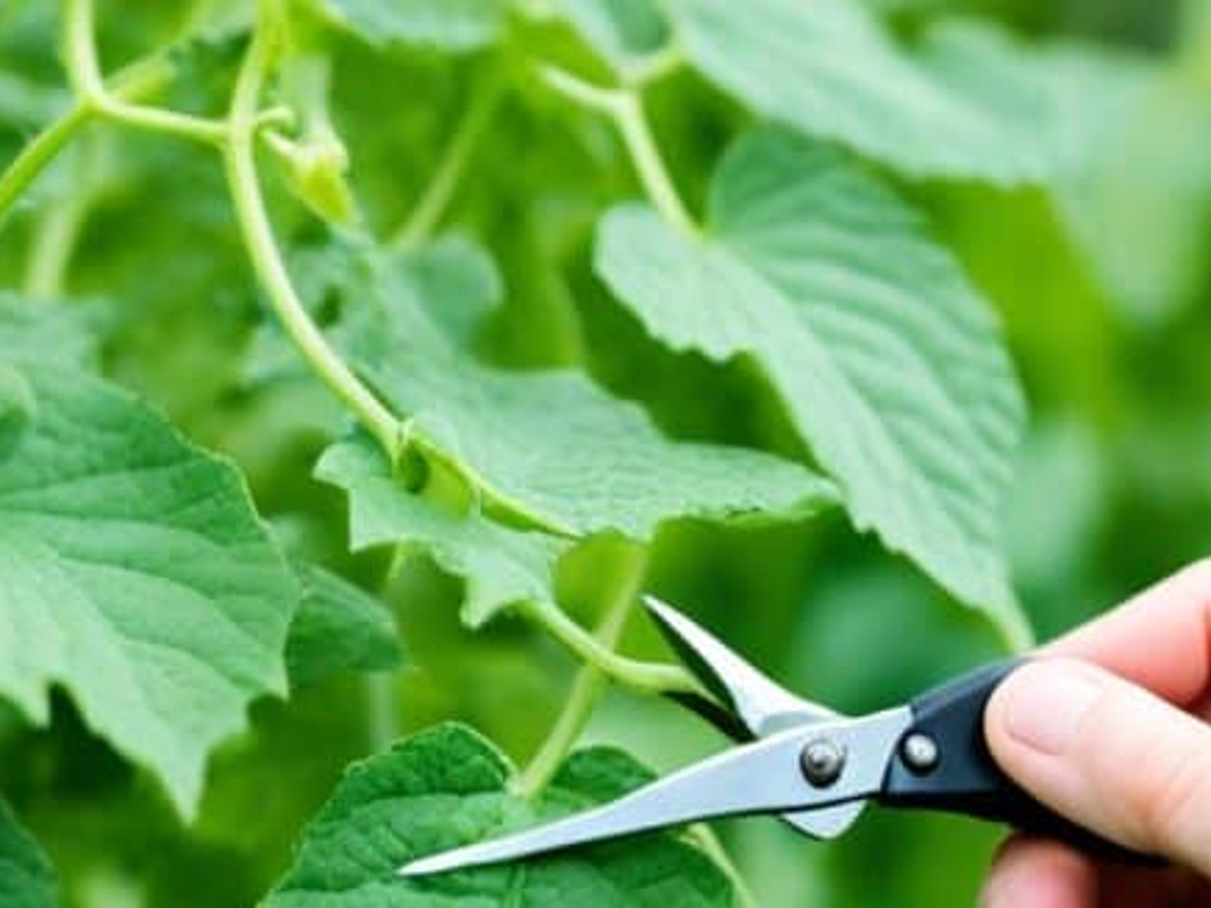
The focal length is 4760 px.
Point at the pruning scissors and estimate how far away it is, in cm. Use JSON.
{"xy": [801, 764], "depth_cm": 77.9}
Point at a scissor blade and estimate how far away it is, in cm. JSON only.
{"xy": [695, 798], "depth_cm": 75.8}
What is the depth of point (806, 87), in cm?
91.0
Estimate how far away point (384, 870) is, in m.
0.747
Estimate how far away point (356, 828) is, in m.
0.748
